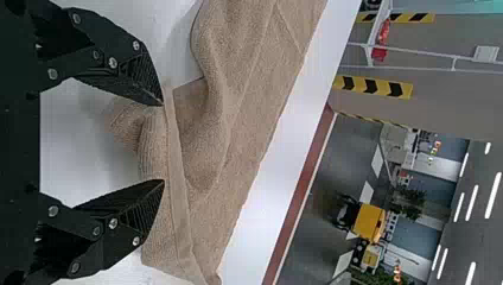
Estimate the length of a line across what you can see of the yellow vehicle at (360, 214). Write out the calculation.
True size ≈ 50.0 cm
Opposite edges: (353, 232), (365, 205)
Apparent size = √((365 - 353)² + (232 - 205)²) = 30 px
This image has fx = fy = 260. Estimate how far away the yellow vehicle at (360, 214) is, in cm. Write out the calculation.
Depth = focal length · true size / apparent size = 260 · 50.0 / 30 = 433.3 cm
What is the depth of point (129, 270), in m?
0.270
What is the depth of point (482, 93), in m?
1.720
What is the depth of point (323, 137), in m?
3.025
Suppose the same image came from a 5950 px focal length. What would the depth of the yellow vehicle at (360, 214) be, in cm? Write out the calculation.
Depth = focal length · true size / apparent size = 5950 · 50.0 / 30 = 9916.7 cm
